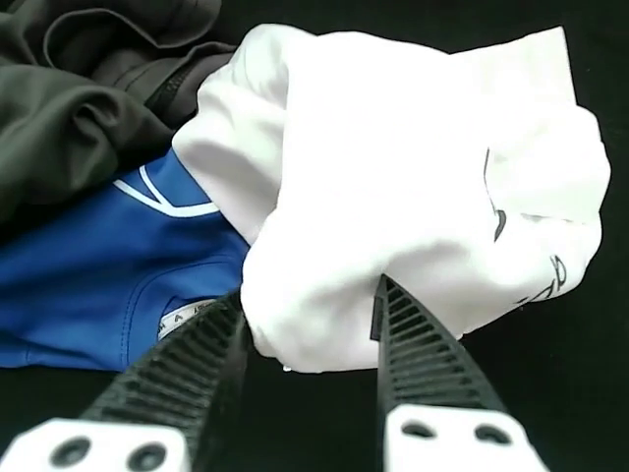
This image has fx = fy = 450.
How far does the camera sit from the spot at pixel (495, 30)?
Approx. 26.6 cm

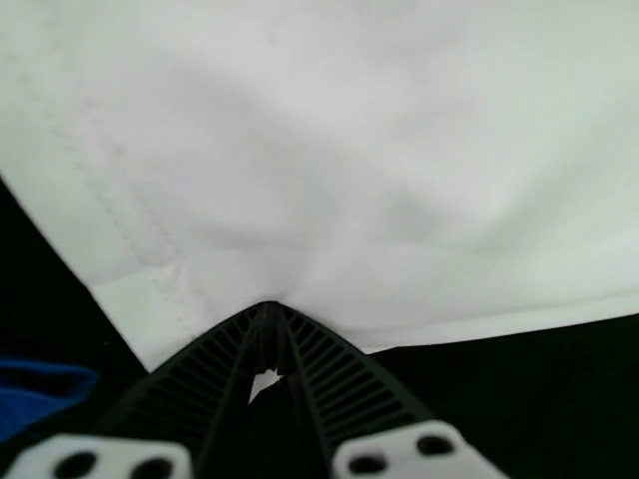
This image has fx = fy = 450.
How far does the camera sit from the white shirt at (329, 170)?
Approx. 12.7 cm

